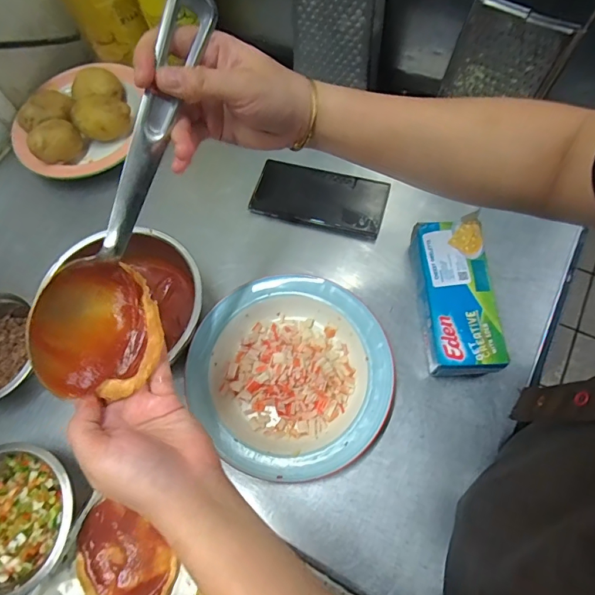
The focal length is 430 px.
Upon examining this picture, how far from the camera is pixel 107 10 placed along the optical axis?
0.580m

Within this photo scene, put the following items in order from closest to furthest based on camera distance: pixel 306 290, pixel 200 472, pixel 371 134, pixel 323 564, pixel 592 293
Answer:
pixel 200 472, pixel 371 134, pixel 323 564, pixel 306 290, pixel 592 293

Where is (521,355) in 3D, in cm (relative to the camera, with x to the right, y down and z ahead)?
(24.0, 6.2, 46.9)

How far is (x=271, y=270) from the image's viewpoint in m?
0.518

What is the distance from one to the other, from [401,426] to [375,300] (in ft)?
0.466

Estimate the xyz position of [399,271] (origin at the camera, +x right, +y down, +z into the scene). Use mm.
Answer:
(121, -30, 513)

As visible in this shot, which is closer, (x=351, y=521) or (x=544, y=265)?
(x=351, y=521)

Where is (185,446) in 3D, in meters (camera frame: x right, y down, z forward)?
(-0.076, 0.101, 0.291)

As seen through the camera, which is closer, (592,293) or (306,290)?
(306,290)

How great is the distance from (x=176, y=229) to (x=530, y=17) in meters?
0.429

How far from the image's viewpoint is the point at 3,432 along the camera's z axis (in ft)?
1.581

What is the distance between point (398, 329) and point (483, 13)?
1.102 feet

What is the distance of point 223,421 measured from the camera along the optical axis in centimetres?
43.7

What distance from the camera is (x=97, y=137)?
23.09 inches

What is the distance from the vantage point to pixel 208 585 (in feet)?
0.832

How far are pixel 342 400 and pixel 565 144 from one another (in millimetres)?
294

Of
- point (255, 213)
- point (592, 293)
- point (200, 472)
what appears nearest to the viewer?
point (200, 472)

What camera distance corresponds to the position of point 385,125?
327mm

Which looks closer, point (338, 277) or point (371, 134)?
point (371, 134)

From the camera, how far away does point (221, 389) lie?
454 mm

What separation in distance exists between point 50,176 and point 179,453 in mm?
469

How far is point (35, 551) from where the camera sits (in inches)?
15.61

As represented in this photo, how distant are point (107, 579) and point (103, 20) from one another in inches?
26.75
